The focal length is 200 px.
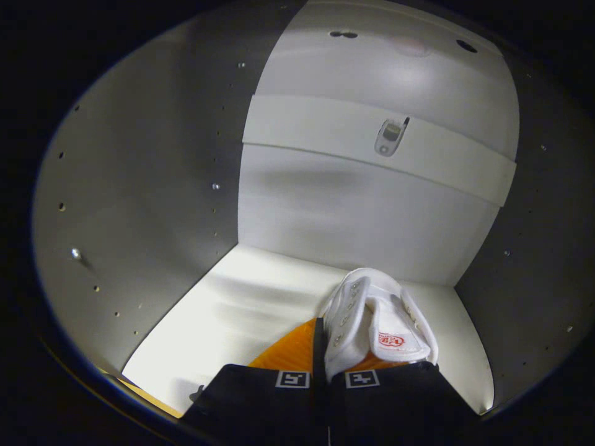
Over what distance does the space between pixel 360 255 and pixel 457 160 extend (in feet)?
0.600

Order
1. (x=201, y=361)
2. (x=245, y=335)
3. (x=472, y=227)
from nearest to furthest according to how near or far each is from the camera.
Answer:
1. (x=201, y=361)
2. (x=245, y=335)
3. (x=472, y=227)

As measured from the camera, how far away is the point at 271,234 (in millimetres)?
273

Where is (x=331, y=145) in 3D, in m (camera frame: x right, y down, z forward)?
(0.034, -0.096, 0.202)

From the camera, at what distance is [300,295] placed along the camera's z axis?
0.211 metres

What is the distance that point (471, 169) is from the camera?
0.162m

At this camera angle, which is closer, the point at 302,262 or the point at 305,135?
the point at 305,135

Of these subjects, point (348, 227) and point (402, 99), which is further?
point (348, 227)

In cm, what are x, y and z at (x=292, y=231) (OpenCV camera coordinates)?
(-0.6, 1.2, 26.1)

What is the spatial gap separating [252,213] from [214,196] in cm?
6.6

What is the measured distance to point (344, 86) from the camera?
168 mm

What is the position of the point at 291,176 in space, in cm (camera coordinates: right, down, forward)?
(-0.8, -6.2, 22.9)

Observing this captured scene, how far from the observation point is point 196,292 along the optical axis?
195mm

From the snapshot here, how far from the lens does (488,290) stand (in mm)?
149

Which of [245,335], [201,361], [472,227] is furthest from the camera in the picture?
[472,227]

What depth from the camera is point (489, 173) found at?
0.154m

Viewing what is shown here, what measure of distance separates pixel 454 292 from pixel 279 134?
13.50 inches

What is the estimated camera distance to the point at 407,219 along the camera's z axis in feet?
0.695

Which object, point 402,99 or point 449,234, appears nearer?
point 402,99

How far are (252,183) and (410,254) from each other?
0.226 meters

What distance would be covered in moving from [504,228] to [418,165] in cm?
14.7

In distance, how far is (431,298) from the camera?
0.210m

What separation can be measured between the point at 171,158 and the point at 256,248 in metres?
0.193
